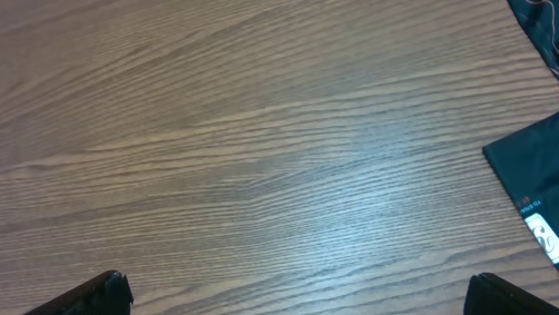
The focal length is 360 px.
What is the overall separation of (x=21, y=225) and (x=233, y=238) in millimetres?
259

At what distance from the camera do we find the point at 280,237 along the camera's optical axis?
1.071 feet

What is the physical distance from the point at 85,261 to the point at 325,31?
34.4 centimetres

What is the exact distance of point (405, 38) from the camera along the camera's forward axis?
347mm

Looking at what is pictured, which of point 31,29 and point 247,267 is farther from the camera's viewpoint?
point 31,29

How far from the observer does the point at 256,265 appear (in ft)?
1.07

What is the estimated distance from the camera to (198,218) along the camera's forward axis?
1.166 feet

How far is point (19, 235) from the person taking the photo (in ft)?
1.36

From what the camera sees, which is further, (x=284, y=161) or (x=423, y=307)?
(x=284, y=161)

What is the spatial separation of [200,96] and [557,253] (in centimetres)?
35.3

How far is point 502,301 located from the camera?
3.00 inches

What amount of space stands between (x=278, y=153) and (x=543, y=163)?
224 mm

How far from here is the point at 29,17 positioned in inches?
20.70

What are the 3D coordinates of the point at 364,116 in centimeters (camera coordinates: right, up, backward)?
(8.0, 3.9, -33.6)

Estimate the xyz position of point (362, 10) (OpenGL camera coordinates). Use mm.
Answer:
(86, 153, -371)

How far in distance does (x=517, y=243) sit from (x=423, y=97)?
0.471ft

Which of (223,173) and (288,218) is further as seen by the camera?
(223,173)

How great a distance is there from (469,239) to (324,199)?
0.12 m

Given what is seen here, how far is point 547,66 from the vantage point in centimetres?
30.0

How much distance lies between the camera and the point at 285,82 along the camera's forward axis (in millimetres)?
372

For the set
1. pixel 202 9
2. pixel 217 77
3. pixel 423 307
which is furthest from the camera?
pixel 202 9

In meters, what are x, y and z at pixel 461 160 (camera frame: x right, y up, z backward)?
(0.155, -0.003, -0.299)

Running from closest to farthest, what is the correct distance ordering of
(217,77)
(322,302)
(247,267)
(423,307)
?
(423,307) < (322,302) < (247,267) < (217,77)
